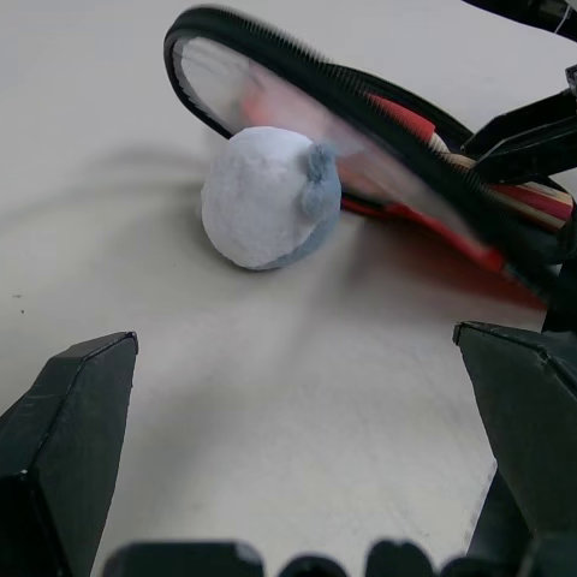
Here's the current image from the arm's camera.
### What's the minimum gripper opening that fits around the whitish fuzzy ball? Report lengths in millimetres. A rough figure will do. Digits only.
62

